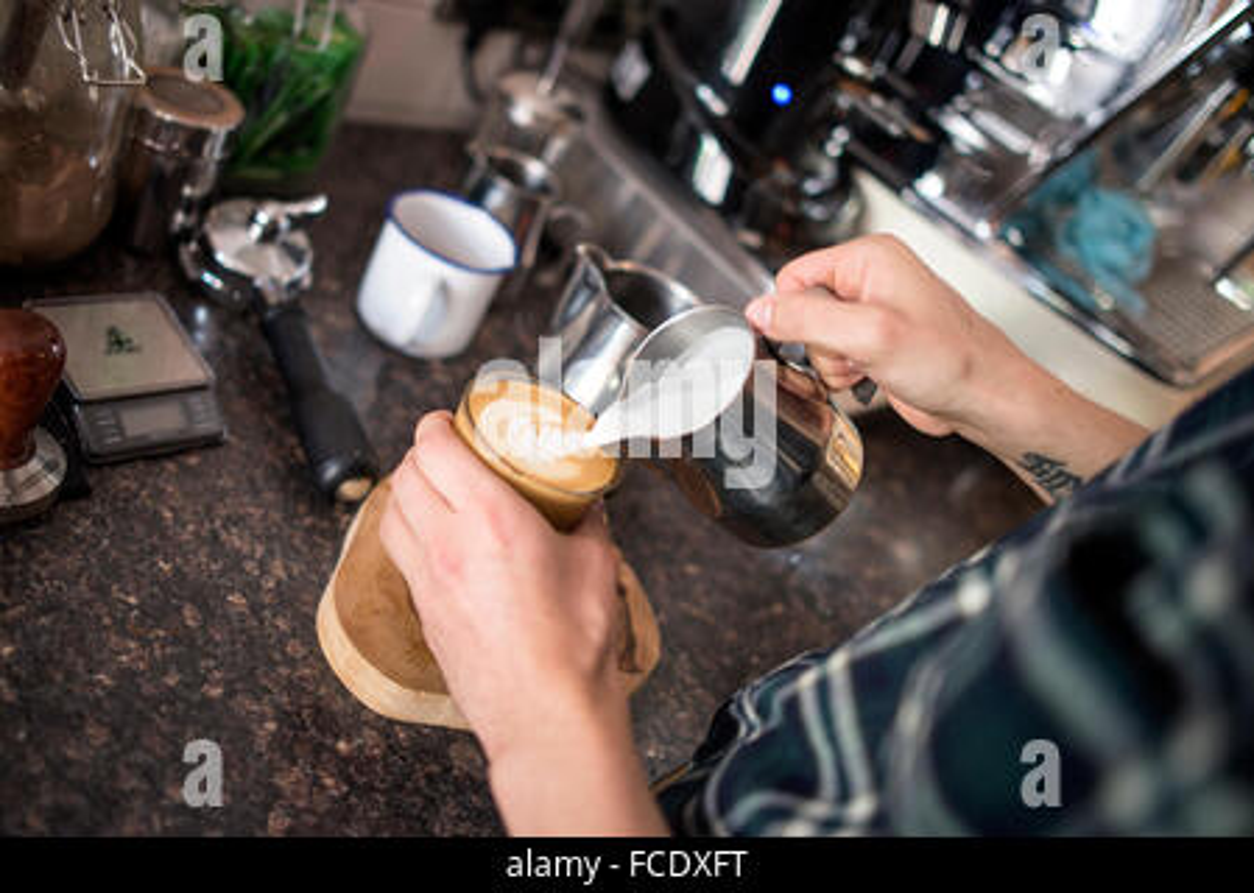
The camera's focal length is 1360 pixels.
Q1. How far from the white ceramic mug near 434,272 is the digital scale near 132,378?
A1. 18.6 centimetres.

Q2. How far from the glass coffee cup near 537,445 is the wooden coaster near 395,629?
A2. 11.5 centimetres.

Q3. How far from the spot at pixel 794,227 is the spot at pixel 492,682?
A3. 53.8 centimetres.

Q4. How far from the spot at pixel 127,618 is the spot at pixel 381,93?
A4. 58.0 centimetres.

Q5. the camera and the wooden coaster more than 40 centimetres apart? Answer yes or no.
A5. Yes.

